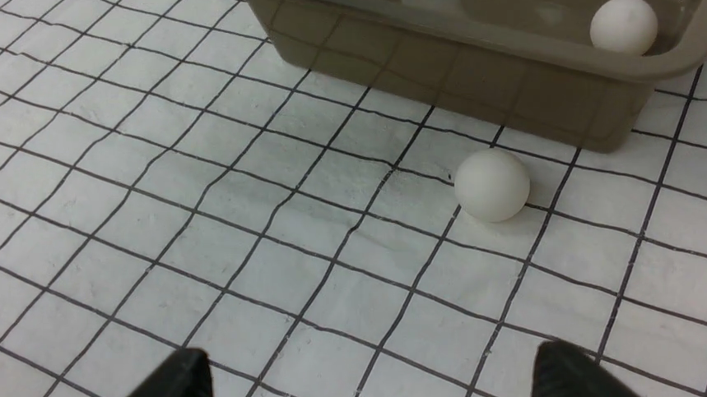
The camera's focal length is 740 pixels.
The camera's distance to the spot at pixel (x=319, y=203) comes out to 44.0 centimeters.
The spot at pixel (x=458, y=250) appears at a camera distance of 40.4 centimeters.
The spot at pixel (x=383, y=246) lies at roughly 41.1 centimeters from the camera.
The camera is separated from the spot at pixel (x=270, y=60) by 53.6 centimeters.
Between the spot at pixel (x=500, y=80) and the spot at pixel (x=197, y=375), the greater distance from the camera belongs to the spot at pixel (x=500, y=80).
As the crow flies, the spot at pixel (x=635, y=150) to the spot at pixel (x=383, y=246) is 16.0 centimeters.
The depth of the spot at pixel (x=635, y=150) is 43.8 centimeters.
